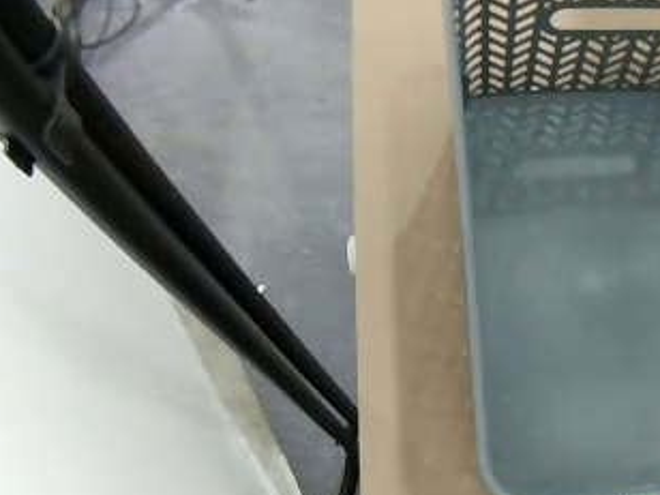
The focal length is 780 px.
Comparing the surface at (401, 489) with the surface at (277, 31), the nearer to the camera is the surface at (401, 489).
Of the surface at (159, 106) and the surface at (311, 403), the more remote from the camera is the surface at (159, 106).
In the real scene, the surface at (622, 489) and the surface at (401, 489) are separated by 132 mm, point to point.
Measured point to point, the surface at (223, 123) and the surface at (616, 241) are 1203 mm apart.
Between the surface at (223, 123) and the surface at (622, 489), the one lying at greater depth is the surface at (223, 123).
